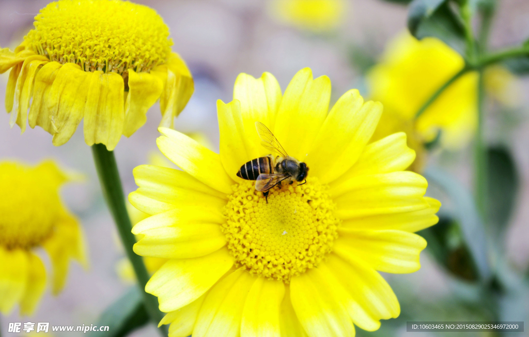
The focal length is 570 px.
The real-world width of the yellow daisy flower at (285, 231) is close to 5 centimetres.
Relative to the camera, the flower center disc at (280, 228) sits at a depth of 9 centimetres.
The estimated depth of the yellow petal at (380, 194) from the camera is 9 centimetres.
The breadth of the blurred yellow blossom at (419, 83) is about 4 centimetres.
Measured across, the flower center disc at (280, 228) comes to 2 centimetres.
